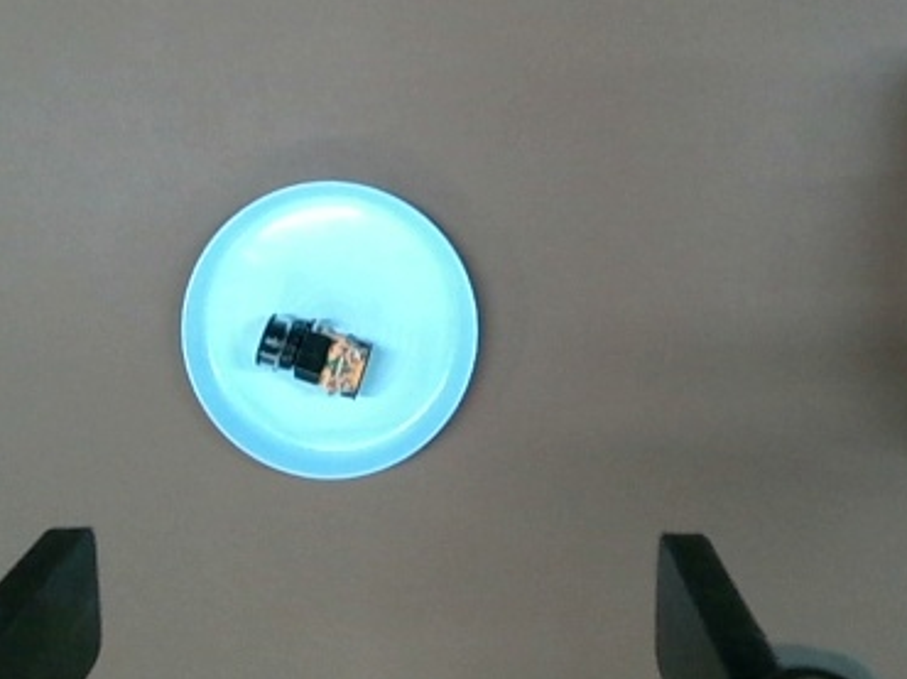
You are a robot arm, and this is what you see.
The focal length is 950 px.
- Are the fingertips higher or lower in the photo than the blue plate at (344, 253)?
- In the photo, the fingertips appear lower than the blue plate at (344, 253).
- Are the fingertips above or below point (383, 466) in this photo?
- The fingertips appear below point (383, 466) in the photo.
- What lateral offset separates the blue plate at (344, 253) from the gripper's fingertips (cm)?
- Around 4.9 cm left.
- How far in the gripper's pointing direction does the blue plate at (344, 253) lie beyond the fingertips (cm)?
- Something like 44.4 cm.
